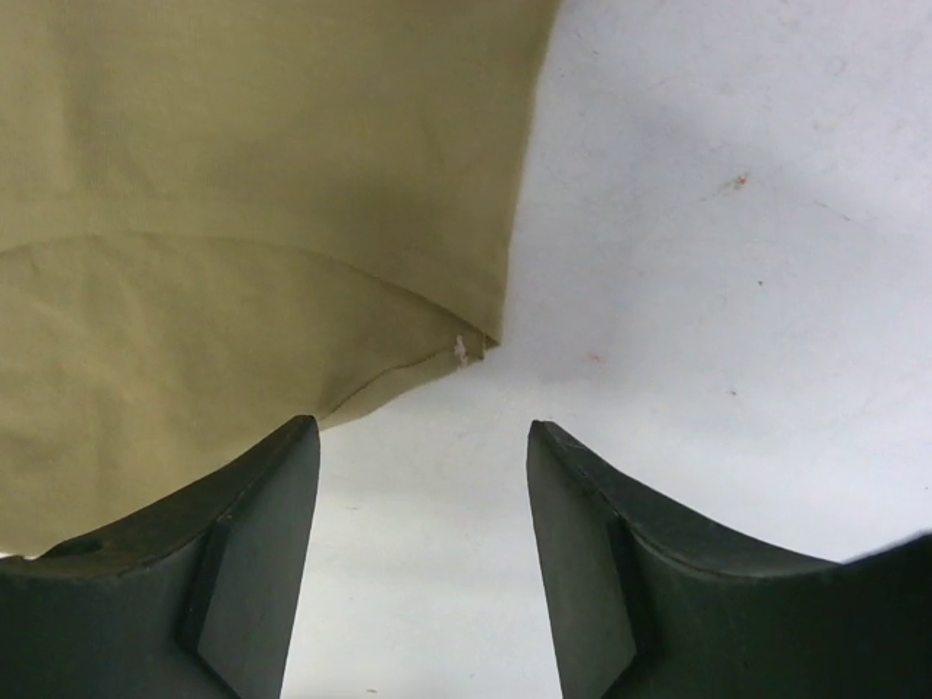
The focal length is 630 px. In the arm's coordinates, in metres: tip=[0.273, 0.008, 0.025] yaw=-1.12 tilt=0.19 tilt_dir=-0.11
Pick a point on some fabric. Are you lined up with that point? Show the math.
Fabric: pixel (169, 197)
Spot straight below the gripper: (415, 382)
Error right in the picture ≈ -0.046 m
Error up in the picture ≈ 0.054 m
Picture right, in the arm's axes = (cos(yaw), sin(yaw)) = (cos(-1.12), sin(-1.12)) = (0.436, -0.900)
Picture up, in the arm's axes = (-sin(yaw), cos(yaw)) = (0.900, 0.436)
Move = error right · picture right + error up · picture up = -0.046 · (0.436, -0.900) + 0.054 · (0.900, 0.436) = (0.029, 0.065) m
Target = tip + move = (0.273, 0.008) + (0.029, 0.065) = (0.302, 0.073) m
Length of the move = √(0.029² + 0.065²) = 0.071 m
Lined up (within 0.02 m)? 0.071 ≥ 0.02, so no
